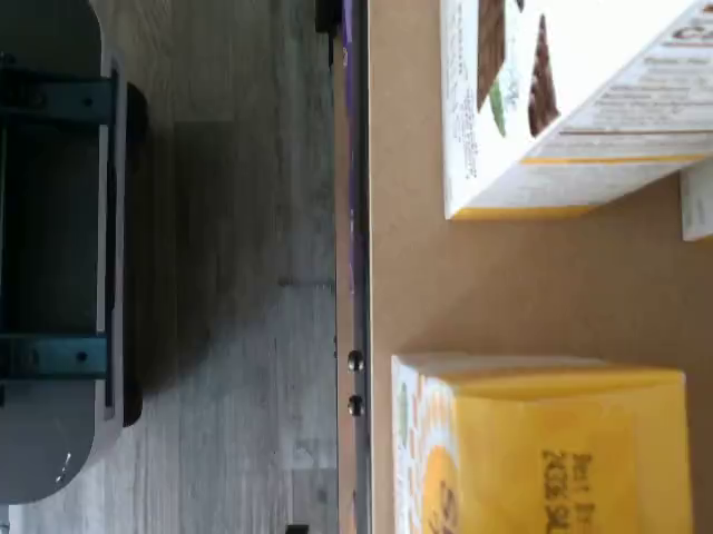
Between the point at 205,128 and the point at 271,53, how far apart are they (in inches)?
5.87

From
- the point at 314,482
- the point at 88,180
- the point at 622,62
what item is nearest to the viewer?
the point at 622,62

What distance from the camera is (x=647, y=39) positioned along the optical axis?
0.325ft

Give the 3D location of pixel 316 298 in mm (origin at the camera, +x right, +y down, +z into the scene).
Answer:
(-72, 29, 976)

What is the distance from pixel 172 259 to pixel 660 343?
2.653 ft

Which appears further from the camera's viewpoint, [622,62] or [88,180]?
[88,180]

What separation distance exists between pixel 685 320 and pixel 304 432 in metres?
0.755

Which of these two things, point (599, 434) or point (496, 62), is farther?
point (496, 62)

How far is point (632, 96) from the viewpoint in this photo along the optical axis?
121 mm

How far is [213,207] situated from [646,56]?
915 millimetres

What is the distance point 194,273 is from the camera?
3.172 ft

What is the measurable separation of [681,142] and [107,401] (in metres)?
0.616

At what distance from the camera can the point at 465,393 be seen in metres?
0.124

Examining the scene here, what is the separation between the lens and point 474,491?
0.399 feet

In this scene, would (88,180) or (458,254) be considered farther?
(88,180)

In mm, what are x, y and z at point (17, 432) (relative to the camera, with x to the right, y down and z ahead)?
(-319, 140, 619)

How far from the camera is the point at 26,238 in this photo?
636 millimetres

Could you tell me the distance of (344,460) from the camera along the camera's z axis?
2.934 ft

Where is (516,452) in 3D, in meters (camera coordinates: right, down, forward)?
(0.027, 0.031, 0.121)

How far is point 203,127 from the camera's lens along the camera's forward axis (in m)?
0.985

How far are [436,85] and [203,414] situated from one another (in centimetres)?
78.0

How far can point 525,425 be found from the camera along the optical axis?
4.76 inches

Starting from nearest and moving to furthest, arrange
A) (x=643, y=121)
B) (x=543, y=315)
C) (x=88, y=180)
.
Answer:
(x=643, y=121) < (x=543, y=315) < (x=88, y=180)
